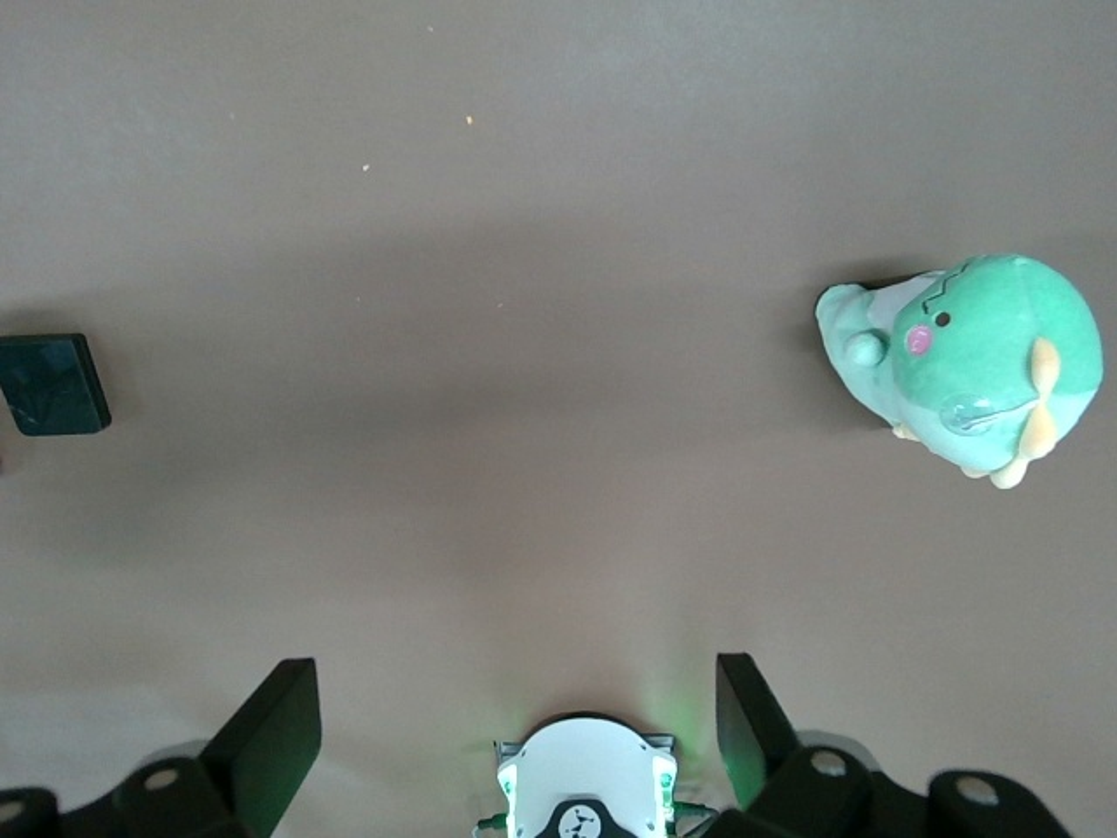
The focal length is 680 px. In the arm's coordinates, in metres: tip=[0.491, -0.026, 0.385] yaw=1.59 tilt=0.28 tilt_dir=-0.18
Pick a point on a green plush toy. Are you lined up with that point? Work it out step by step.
Green plush toy: pixel (974, 357)
Where the gripper would land: (570, 306)
Gap right in the picture ≈ 0.219 m
Gap up in the picture ≈ 0.011 m, after correcting for the viewing angle (in raw pixels, the point is below the landing spot)
Picture right, in the arm's axes = (cos(yaw), sin(yaw)) = (cos(1.59), sin(1.59)) = (-0.019, 1.000)
Picture up, in the arm's axes = (-sin(yaw), cos(yaw)) = (-1.000, -0.019)
Move = gap right * picture right + gap up * picture up = 0.219 * (-0.019, 1.000) + 0.011 * (-1.000, -0.019) = (-0.015, 0.219) m
New position = tip + move = (0.491, -0.026) + (-0.015, 0.219) = (0.476, 0.193) m
Distance to move = sqrt((-0.015)^2 + 0.219^2) = 0.220 m
Lined up (within 0.02 m)? 0.220 >= 0.02, so no
